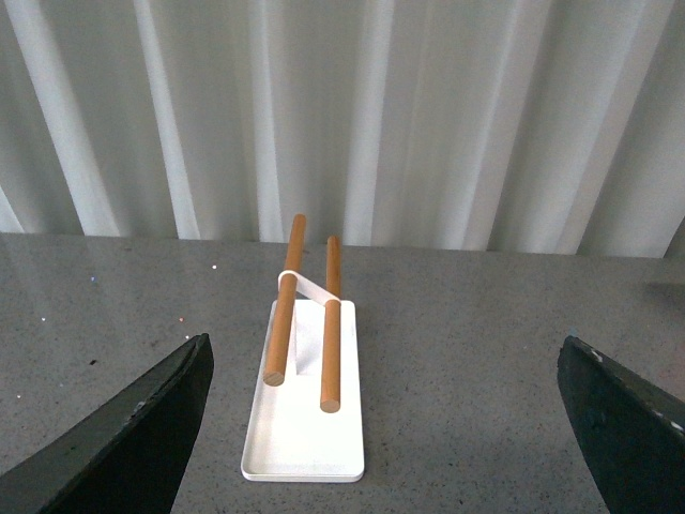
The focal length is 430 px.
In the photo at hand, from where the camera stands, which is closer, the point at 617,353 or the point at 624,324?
the point at 617,353

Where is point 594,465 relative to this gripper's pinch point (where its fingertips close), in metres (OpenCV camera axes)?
(0.043, 0.020, -0.014)

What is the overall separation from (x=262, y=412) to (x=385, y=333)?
0.186 metres

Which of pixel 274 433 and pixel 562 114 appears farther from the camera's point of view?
pixel 562 114

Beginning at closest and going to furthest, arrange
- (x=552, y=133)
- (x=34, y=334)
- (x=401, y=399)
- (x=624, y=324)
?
(x=401, y=399) → (x=34, y=334) → (x=624, y=324) → (x=552, y=133)

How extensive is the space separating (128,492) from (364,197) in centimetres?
62.2

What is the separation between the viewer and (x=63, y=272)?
62.0 cm

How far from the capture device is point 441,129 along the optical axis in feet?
2.117

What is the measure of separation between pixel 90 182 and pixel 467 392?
0.616m

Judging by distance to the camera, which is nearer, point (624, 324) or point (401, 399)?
point (401, 399)

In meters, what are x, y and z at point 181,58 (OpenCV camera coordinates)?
(-0.210, -0.268, 0.554)

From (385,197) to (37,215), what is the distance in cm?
58.9

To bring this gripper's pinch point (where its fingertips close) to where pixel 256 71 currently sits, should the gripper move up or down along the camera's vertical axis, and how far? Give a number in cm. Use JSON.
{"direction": "up", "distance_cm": 28.0}

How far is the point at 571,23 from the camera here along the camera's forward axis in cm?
56.3

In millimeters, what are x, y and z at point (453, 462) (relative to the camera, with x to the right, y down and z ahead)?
(100, 179, 384)

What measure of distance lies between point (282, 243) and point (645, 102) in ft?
1.928

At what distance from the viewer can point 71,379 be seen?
448mm

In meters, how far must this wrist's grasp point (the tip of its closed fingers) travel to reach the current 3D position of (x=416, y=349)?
0.426

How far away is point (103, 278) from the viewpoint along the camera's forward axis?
23.99 inches

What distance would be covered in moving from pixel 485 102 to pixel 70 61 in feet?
1.854

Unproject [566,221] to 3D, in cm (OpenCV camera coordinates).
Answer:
(36.3, -6.8, 68.6)

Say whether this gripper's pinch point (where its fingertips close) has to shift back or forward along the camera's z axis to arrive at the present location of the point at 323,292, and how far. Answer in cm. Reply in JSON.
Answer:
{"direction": "forward", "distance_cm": 28.4}

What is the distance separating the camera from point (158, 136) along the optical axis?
641mm

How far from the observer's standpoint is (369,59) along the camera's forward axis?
558 mm

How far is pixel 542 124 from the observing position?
640mm

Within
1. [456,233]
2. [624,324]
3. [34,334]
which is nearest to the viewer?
[34,334]

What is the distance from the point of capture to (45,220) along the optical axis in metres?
0.733
